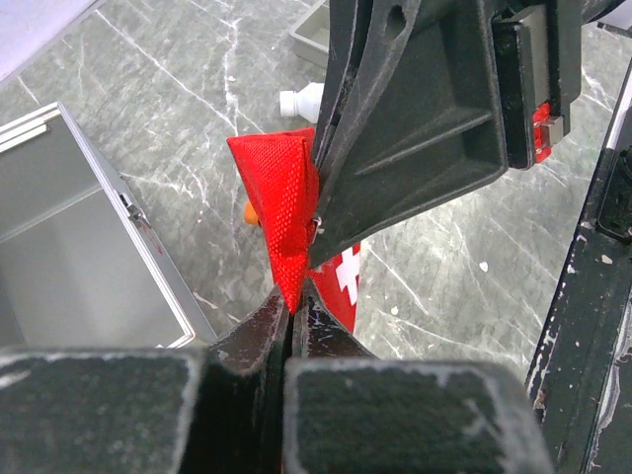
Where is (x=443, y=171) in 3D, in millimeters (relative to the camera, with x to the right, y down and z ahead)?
(48, -26, 145)

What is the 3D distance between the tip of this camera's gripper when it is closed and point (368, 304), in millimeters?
244

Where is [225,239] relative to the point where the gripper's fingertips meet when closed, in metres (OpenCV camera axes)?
(-0.096, -0.019, 0.263)

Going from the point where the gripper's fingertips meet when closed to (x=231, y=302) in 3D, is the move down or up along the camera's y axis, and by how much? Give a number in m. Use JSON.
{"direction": "down", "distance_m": 0.044}

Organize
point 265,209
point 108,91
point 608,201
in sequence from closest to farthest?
point 265,209 → point 608,201 → point 108,91

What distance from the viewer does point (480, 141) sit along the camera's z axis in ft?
0.448

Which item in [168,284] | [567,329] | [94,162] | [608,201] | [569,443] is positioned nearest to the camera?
[168,284]

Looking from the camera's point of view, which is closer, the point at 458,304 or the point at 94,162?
the point at 94,162

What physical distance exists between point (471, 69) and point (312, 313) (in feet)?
0.297

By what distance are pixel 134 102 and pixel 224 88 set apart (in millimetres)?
115

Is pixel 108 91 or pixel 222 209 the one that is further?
pixel 108 91

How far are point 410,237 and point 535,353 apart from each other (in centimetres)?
16.2

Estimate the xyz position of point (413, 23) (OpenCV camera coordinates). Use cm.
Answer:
(2.7, -5.9, 10.5)

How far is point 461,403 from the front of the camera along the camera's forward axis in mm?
32

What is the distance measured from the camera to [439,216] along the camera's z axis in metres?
0.422

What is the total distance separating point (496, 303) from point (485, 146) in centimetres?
29.1

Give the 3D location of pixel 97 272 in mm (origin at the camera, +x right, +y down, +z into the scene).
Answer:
(-223, 33, 394)

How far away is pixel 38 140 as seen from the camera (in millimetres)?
344

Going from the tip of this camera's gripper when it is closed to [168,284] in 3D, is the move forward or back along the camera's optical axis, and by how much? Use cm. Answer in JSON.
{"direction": "forward", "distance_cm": 12.6}

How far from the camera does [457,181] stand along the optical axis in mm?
141

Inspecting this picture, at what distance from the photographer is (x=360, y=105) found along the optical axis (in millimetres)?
118

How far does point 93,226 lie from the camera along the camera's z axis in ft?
1.357

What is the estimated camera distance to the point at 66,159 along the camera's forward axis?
37.8 cm

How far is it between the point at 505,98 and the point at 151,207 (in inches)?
15.32

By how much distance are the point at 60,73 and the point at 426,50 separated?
0.564 m

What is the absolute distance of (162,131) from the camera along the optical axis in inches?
18.52
